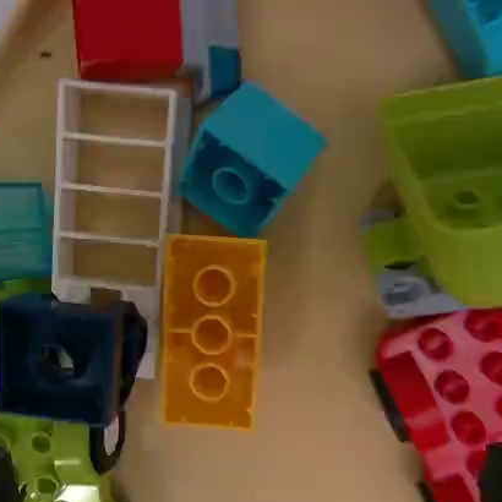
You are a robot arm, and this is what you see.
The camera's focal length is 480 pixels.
[request] To extend this photo's scene beyond the gripper, continuing away from the dark blue block seen at 54,398, should I add canvas on the right or left edge?
[reply] Right
[request] If a person has spotted the teal brick seen at 267,135, is looking leftward in the picture the right advice for finding the dark blue block seen at 54,398?
[reply] Yes
